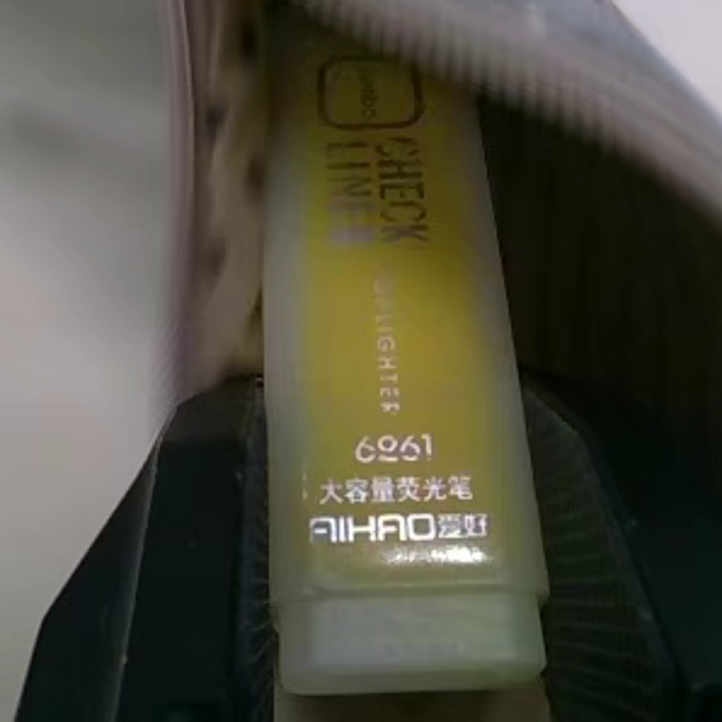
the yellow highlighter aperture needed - 1 inch
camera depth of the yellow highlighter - 3 inches
